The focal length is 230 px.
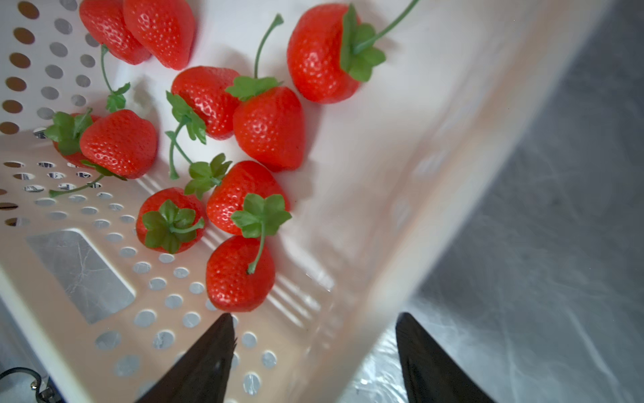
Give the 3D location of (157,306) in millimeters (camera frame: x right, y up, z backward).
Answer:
(-85, -55, -122)

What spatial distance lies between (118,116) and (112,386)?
0.16m

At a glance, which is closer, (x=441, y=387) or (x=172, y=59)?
(x=441, y=387)

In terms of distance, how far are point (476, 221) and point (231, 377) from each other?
5.35 inches

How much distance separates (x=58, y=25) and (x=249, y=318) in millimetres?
236

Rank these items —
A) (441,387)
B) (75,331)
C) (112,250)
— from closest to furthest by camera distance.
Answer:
(441,387)
(75,331)
(112,250)

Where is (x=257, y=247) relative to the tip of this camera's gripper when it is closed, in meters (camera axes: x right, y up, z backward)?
(-0.036, 0.022, -0.042)

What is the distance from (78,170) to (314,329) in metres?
0.21

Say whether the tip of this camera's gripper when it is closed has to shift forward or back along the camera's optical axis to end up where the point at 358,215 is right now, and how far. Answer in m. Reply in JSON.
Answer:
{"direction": "forward", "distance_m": 0.029}

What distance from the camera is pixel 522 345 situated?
102 millimetres

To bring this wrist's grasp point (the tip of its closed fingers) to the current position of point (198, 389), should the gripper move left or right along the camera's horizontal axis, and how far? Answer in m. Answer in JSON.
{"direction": "left", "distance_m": 0.037}

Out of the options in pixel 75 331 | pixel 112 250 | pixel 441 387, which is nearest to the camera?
pixel 441 387

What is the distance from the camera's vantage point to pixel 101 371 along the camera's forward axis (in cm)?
9.1

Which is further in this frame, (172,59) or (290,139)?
(172,59)

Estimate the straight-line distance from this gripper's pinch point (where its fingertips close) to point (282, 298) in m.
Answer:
0.06

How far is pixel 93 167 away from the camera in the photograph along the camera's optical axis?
0.591 feet

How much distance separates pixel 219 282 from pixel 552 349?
160 millimetres

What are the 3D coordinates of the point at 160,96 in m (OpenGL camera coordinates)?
(-0.118, 0.071, -0.171)

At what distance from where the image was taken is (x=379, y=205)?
119 millimetres

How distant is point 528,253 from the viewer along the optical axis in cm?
9.9

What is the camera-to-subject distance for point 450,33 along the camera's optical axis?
10.2cm

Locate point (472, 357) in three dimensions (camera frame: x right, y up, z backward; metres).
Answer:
(0.076, -0.072, -0.109)

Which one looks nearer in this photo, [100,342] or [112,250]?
[100,342]

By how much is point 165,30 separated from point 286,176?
0.12m

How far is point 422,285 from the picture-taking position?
4.52 inches

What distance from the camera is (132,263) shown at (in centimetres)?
13.7

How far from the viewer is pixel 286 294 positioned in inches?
5.65
